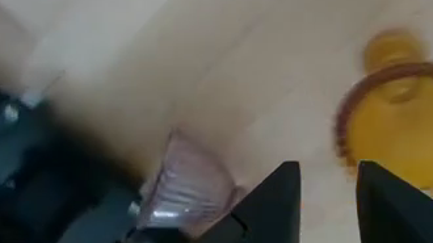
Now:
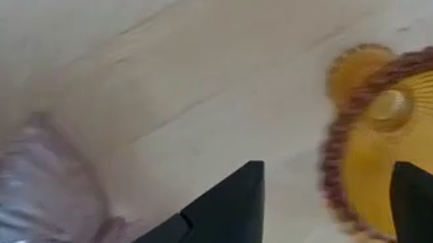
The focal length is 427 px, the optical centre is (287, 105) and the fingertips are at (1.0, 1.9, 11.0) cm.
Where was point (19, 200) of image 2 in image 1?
[180, 186]
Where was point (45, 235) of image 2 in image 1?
[200, 204]
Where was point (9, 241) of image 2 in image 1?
[181, 210]
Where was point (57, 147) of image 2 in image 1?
[192, 149]
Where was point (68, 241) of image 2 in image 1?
[214, 205]
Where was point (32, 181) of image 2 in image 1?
[184, 173]
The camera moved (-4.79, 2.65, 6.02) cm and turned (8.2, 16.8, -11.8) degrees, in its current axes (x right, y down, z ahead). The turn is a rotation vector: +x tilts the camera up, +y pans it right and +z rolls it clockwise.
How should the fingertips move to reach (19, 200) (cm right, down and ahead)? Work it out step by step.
In image 1: (180, 186)
Lens distortion: small
Corrected for the turn = (180, 186) rotated by (-8.2, -16.8, 11.8) degrees = (0, 225)
Disparity in y = 225 - 200 = 25 px
Pixels from centre = 225 - 105 = 120 px
Depth = (focal length * move down - pixels from centre * move ahead) / disparity = (427 * 2.65 - 120 * 6.02) / 25 = (1131.55 - 722.4) / 25 = 409.15 / 25 = 16.4 cm
Right of the camera ~ -10.5 cm
Down from the camera ~ 3.7 cm
Offset = (right, down, depth) - fingertips = (-10.5, 3.7, 16.4) - (1.0, 1.9, 11.0) = (-11.5, 1.8, 5.4) cm
Would the fingertips close on that exact spot? no
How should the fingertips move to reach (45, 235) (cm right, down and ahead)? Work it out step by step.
In image 1: (200, 204)
Lens distortion: small
Corrected for the turn = (200, 204) rotated by (-8.2, -16.8, 11.8) degrees = (20, 250)
Disparity in x = 20 - 45 = -25 px
Pixels from centre = 20 - 287 = -267 px
Depth = (focal length * move right - pixels from centre * move ahead) / disparity = (427 * (-4.79) - (-267) * 6.02) / (-25) = (-2045.33 - (-1607.34)) / (-25) = -437.99 / (-25) = 17.5 cm
Right of the camera = (x - centre x) * depth / focal length = (45 - 287) * 17.5 / 427 = -9.9 cm
Down from the camera = (y - centre y) * depth / focal length = (235 - 105) * 17.5 / 427 = 5.3 cm
Offset = (right, down, depth) - fingertips = (-9.9, 5.3, 17.5) - (1.0, 1.9, 11.0) = (-10.9, 3.4, 6.5) cm
Would the fingertips close on that exact spot? no
